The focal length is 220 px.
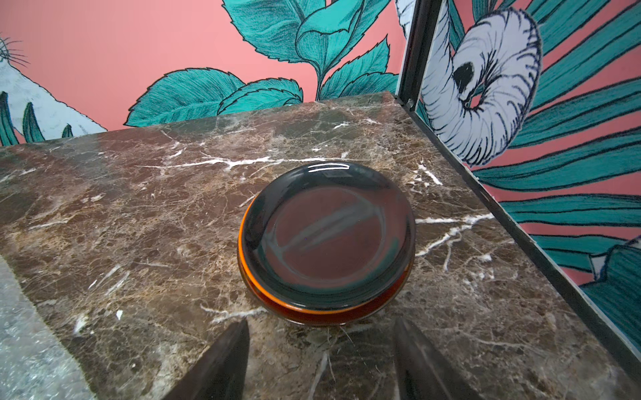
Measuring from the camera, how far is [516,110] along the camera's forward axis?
26.0 centimetres

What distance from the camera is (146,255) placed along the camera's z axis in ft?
0.74

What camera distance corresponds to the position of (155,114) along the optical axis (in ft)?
1.38

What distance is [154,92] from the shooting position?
0.40 meters

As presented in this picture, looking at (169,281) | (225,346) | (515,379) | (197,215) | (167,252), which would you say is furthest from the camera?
(197,215)

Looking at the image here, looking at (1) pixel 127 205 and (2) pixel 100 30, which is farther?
(2) pixel 100 30

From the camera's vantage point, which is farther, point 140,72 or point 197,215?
point 140,72

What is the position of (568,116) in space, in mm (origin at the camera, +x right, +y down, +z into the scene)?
(239, -79, 213)

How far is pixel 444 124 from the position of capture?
15.08 inches

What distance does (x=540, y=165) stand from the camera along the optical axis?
9.58 inches

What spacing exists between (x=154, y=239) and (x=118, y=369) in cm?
11.1

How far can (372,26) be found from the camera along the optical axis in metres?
0.39

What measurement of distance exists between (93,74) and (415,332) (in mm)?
549

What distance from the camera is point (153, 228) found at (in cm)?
24.8

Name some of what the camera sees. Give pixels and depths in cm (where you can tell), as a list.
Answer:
- table (139,214): 26.3 cm
- dinner plates (327,242)

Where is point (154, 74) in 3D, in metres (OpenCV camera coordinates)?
(-0.277, -0.207, 0.382)

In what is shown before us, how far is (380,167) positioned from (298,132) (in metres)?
0.14

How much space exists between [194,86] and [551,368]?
1.784ft
